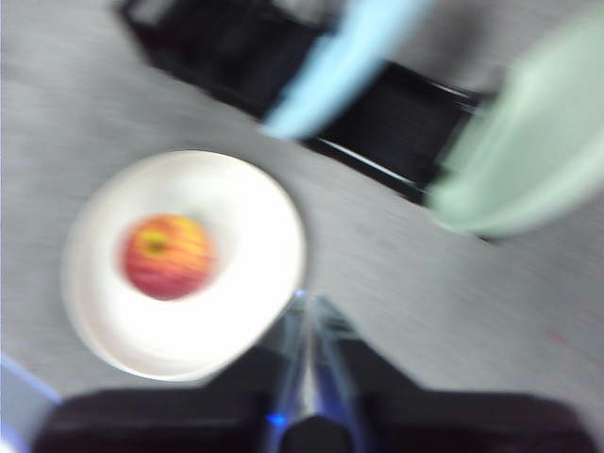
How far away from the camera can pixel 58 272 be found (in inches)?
15.53

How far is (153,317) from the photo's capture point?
372 millimetres

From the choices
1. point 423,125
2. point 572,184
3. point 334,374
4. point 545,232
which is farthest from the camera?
point 423,125

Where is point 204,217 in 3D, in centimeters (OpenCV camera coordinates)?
(-9.8, -0.7, 39.7)

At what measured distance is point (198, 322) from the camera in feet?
1.21

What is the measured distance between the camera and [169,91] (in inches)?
17.41

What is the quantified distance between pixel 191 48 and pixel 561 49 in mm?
323

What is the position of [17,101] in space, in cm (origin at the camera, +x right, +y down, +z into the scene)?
(-30.9, -13.1, 45.0)

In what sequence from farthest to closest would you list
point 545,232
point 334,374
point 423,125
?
point 423,125 → point 545,232 → point 334,374

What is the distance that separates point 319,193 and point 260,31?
16.3 centimetres

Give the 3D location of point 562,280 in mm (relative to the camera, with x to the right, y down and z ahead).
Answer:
(217, 48, 367)

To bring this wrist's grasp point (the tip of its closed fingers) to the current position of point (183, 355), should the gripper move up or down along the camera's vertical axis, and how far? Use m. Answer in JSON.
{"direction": "down", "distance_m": 0.083}

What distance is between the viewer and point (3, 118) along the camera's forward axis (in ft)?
1.46

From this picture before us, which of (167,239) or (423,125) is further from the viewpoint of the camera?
(423,125)

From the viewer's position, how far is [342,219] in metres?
0.39

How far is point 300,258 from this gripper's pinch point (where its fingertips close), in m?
0.23

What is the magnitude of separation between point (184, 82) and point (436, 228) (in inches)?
11.57

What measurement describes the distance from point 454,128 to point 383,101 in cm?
7.3

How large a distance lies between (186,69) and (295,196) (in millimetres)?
168

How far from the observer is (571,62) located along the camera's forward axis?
31.3 centimetres

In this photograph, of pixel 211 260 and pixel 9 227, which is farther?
pixel 9 227

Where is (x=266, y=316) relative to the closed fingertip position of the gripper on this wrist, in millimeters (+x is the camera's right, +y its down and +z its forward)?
(-36, 51, 224)

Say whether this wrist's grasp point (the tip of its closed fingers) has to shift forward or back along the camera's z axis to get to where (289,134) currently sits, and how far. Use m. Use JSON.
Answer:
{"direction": "forward", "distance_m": 0.178}

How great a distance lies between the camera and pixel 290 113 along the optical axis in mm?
288

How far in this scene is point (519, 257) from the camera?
0.38 metres

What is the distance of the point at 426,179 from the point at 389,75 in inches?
4.63
